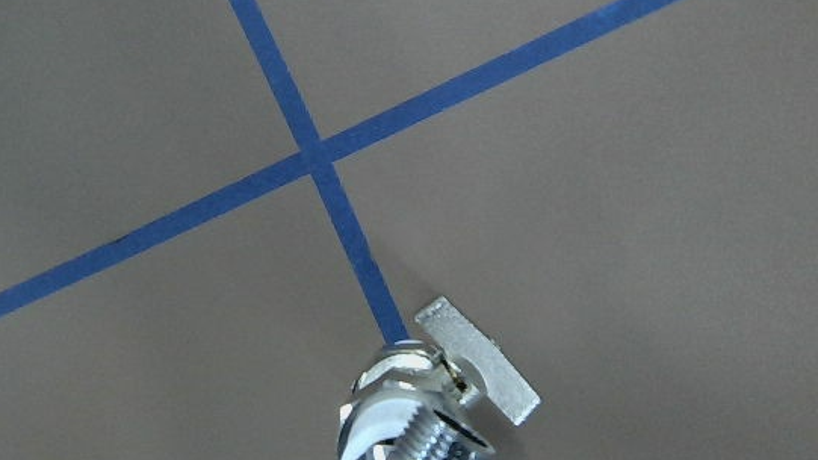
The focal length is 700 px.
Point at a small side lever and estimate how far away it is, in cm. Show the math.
Position in the image: (478, 359)
Edges: (427, 306), (531, 412)
Size in pixels = sqrt((531 - 427)**2 + (412 - 306)**2) = 148 px
Physical size ~ 4.8 cm
Distance from the camera = focal length * physical size / size in pixels = 700 * 4.8 / 148 = 22.7 cm
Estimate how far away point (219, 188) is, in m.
0.298
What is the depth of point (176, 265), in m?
0.302
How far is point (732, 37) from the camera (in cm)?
26.3
